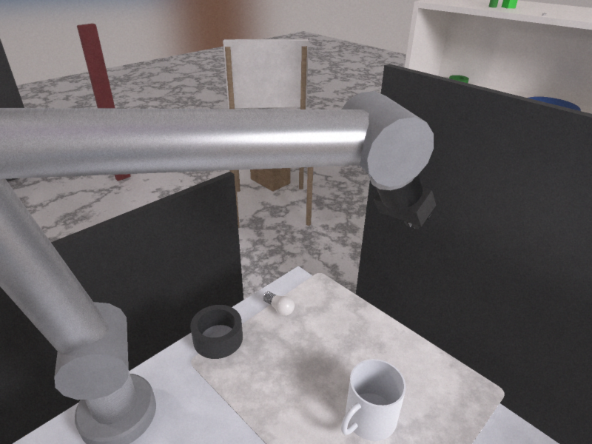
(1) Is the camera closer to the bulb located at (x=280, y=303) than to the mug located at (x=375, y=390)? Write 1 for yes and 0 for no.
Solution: 0
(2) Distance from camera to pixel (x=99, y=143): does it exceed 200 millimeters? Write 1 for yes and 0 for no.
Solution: 1
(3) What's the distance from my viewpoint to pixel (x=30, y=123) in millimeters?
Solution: 451 millimeters
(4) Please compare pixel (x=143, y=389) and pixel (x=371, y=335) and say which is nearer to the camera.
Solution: pixel (x=143, y=389)
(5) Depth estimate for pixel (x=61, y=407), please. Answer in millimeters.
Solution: 1114 millimeters
